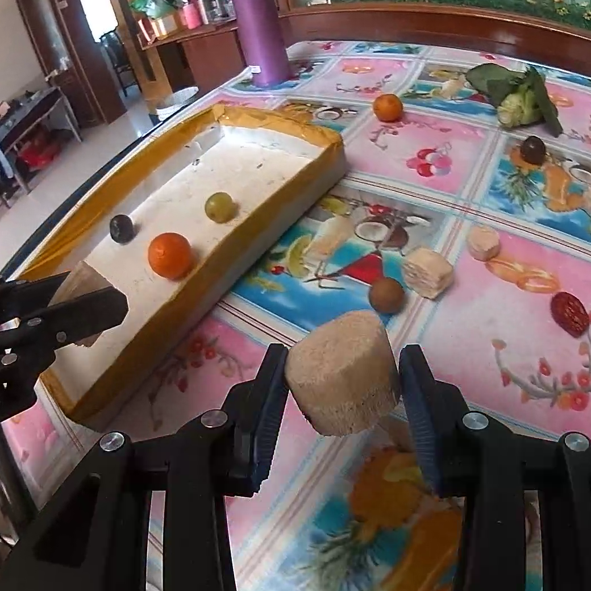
What distance separates the yellow-rimmed white tray at pixel (275,164) from the camera, in inches? Round it.

13

The green grape at pixel (218,208) — depth, in inches? Round it.

11

How far away does the small round brown fruit at pixel (386,295) sit from the point where this was shot, in inches? Round it.

8

